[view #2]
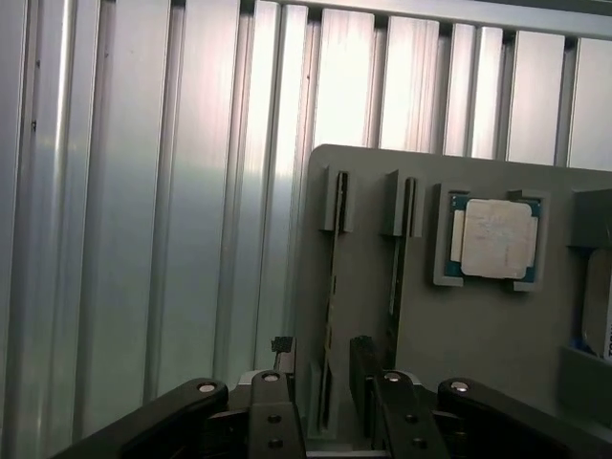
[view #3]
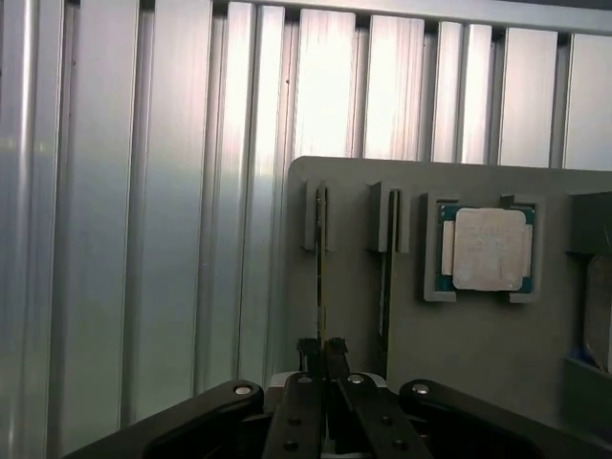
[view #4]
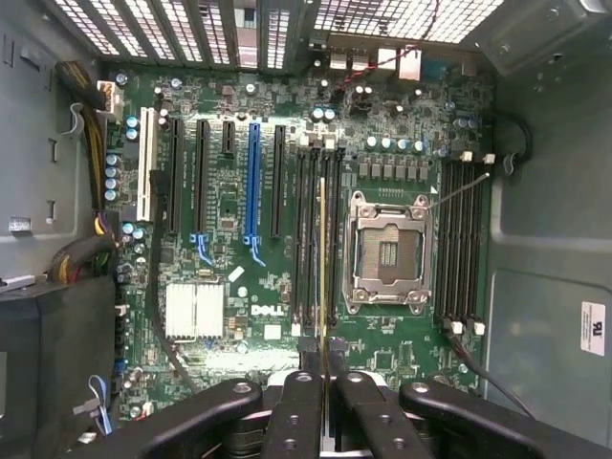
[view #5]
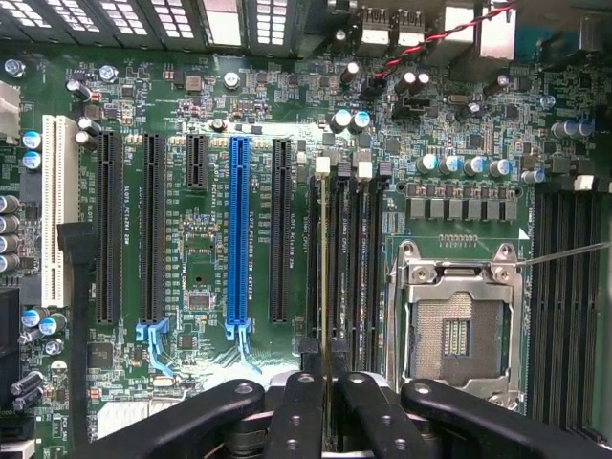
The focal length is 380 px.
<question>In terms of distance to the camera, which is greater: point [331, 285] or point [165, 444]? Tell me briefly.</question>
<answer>point [331, 285]</answer>
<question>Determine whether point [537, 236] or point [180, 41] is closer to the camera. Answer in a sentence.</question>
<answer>Point [180, 41] is closest.</answer>
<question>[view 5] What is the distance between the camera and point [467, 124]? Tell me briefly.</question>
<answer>202 millimetres or so.</answer>
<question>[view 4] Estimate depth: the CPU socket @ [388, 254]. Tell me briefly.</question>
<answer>Depth: 321 millimetres.</answer>
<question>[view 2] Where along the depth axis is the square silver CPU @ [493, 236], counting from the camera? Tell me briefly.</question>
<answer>Estimated at 209 millimetres.</answer>
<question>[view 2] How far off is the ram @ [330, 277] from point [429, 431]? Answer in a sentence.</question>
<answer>My estimate is 136 millimetres.</answer>
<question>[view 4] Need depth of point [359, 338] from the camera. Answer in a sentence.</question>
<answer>Point [359, 338] sits about 322 millimetres away.</answer>
